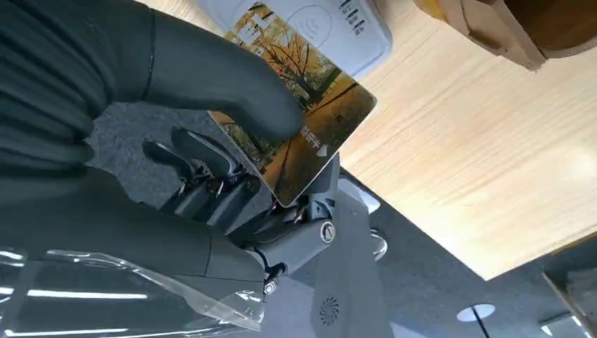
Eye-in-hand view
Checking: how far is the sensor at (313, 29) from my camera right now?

0.207 metres.

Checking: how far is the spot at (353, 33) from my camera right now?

0.215 metres.

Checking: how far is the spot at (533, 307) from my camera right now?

2.319 metres.

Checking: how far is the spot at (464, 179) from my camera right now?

0.338 metres.

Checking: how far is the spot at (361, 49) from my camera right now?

0.224 metres.

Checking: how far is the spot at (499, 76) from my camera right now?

0.263 metres.

